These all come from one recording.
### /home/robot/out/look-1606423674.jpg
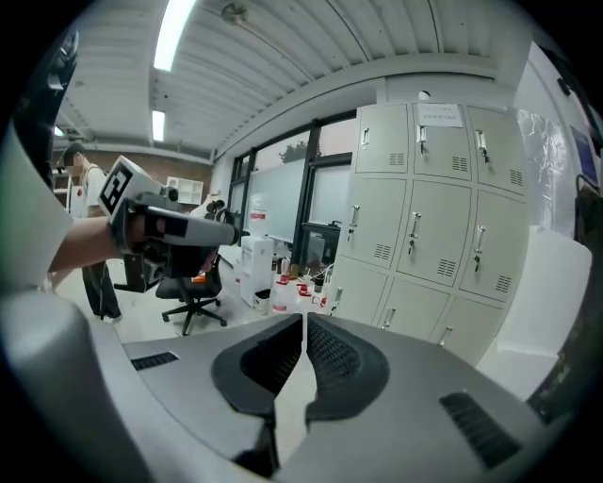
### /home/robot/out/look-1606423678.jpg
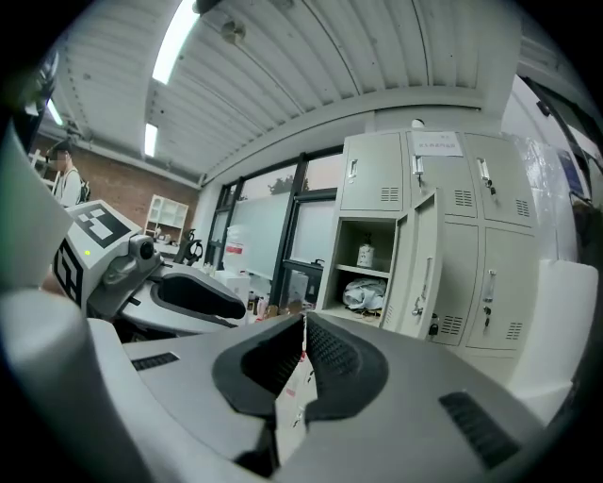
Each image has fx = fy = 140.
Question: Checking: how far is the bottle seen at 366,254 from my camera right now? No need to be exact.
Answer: 0.6 meters

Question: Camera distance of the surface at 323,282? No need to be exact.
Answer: 0.6 meters

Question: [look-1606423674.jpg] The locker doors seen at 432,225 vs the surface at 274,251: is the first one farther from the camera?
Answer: No

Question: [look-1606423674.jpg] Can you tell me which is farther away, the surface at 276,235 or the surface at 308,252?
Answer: The surface at 276,235

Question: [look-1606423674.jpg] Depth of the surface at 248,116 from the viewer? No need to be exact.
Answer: 2.0 meters

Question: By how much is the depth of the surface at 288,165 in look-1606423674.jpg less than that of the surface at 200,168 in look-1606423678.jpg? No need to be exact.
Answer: 1.1 meters

